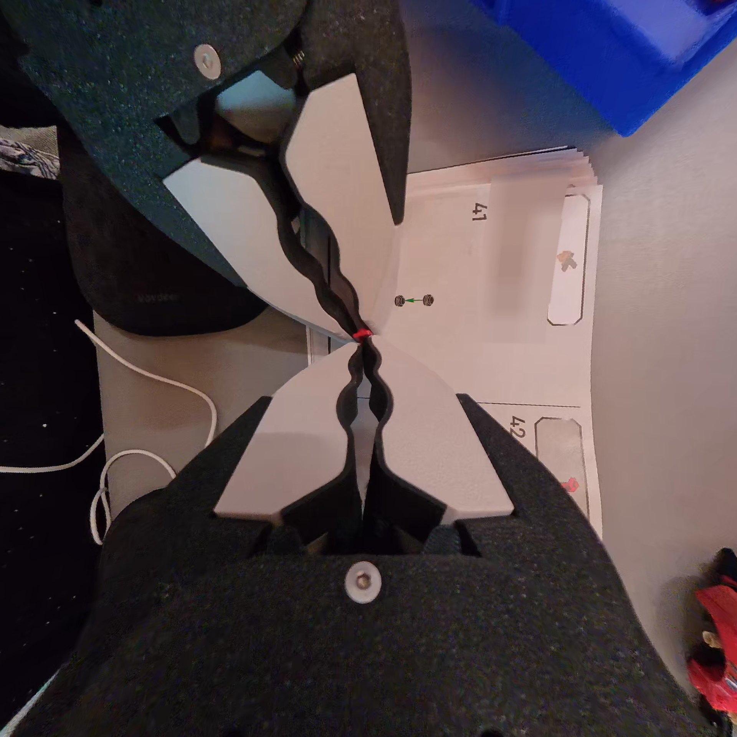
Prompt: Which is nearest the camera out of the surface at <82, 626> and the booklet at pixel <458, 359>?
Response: The booklet at pixel <458, 359>

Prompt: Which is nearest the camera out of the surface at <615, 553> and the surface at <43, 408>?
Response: The surface at <615, 553>

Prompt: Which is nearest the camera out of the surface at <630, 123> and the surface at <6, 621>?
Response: The surface at <630, 123>

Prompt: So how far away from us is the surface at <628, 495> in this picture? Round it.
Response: ~5 in

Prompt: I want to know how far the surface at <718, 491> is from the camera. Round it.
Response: ~5 in

